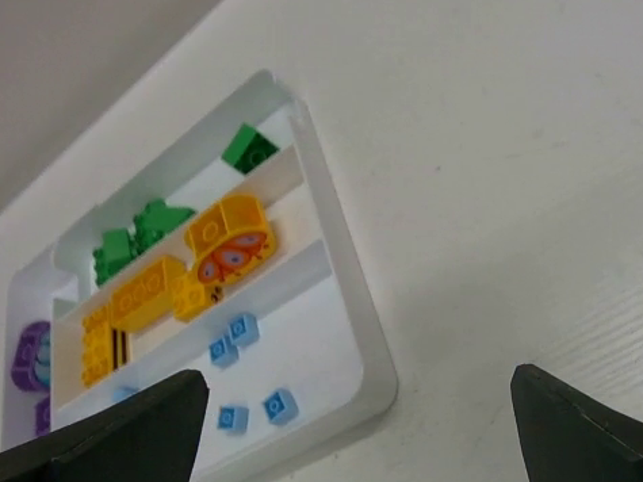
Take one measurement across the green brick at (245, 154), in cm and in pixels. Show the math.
Physical span ≈ 3.0 cm
Opposite edges: (236, 167), (262, 134)
Apparent span = √((262 − 236)² + (167 − 134)²) = 42 px
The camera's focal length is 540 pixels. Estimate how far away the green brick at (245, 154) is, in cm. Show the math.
Distance from the camera = focal length × physical span ÷ apparent span = 540 × 3.0 ÷ 42 = 38.6 cm
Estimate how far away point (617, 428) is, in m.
0.096
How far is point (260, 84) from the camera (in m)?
0.393
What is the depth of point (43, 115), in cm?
59.1
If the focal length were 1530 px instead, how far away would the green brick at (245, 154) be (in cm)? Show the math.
Distance from the camera = focal length × physical span ÷ apparent span = 1530 × 3.0 ÷ 42 = 109.3 cm
